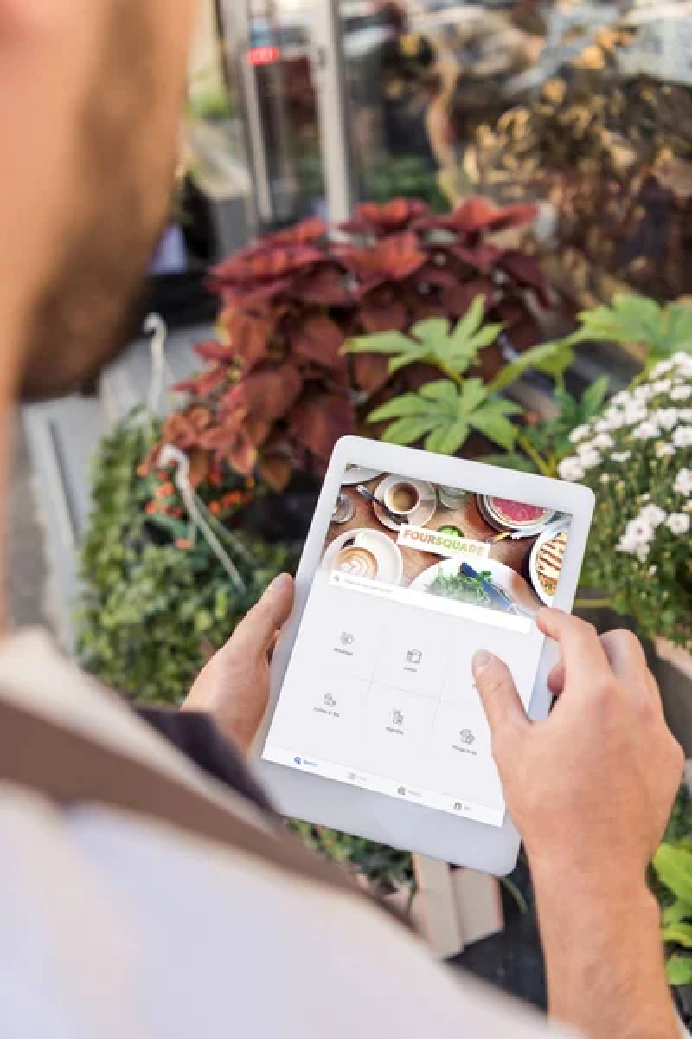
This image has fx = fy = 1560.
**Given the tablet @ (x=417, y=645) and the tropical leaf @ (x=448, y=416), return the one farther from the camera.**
the tropical leaf

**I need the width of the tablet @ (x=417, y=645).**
around 0.16 meters

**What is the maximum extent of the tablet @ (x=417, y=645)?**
around 0.23 meters

